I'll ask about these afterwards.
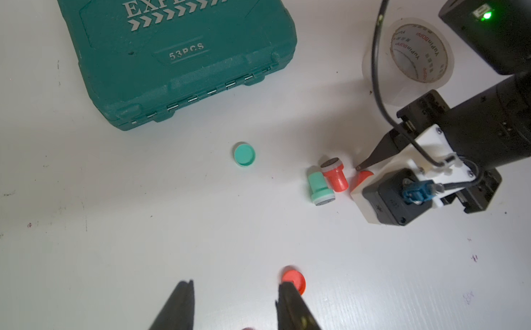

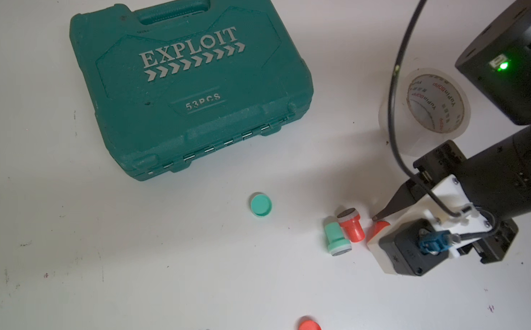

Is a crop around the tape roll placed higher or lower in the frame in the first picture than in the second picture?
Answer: higher
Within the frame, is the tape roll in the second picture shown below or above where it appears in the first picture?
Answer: below
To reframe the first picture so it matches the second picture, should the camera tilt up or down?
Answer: up
